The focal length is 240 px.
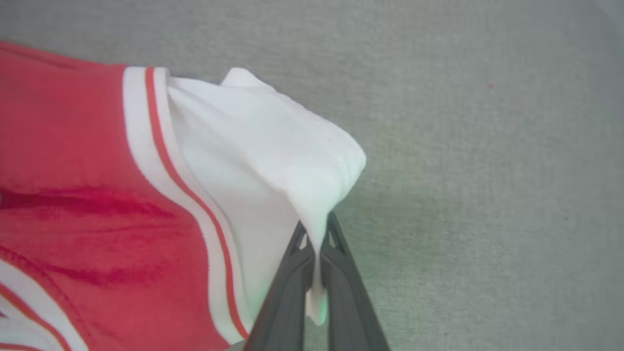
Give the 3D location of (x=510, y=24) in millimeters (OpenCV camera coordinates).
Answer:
(174, -132, 200)

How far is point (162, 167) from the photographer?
120 mm

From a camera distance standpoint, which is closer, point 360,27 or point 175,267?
point 175,267

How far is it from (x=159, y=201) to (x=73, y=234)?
1.82 inches

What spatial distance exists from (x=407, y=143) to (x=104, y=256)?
18.7cm

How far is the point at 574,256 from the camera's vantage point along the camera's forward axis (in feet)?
0.53

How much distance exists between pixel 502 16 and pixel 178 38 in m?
0.26

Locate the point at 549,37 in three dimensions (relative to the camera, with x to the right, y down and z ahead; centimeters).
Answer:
(21.6, -12.5, 20.4)

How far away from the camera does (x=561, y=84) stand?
0.629 feet

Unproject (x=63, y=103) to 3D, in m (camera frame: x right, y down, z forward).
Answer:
(-0.123, -0.036, 0.114)

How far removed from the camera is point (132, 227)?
0.12 metres

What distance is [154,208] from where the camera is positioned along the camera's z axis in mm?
125

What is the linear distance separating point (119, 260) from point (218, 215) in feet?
0.18

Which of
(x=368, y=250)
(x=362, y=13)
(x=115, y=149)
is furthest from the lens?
(x=362, y=13)

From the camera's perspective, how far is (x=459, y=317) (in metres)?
0.14

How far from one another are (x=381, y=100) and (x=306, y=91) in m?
0.05

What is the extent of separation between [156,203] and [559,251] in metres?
0.26

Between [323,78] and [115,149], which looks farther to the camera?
[323,78]

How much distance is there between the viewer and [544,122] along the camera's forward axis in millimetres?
180

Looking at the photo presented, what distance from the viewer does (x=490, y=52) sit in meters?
0.19

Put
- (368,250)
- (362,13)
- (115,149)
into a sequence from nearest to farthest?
(115,149)
(368,250)
(362,13)

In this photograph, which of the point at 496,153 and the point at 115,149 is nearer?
the point at 115,149

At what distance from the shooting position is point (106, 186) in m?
0.12
